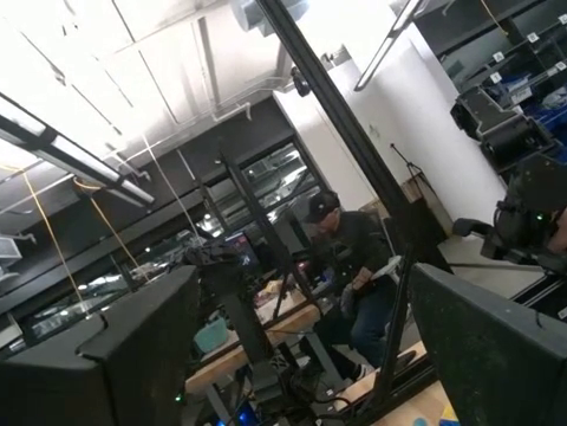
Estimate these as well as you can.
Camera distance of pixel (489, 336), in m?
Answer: About 0.074 metres
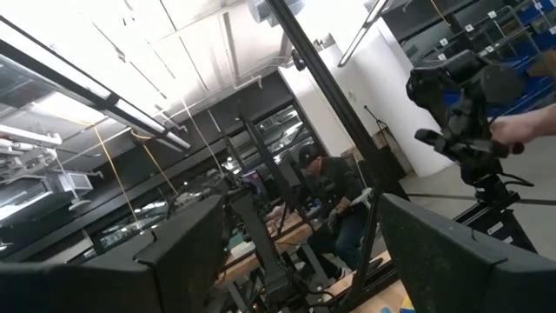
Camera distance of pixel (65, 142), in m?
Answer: About 3.784 metres
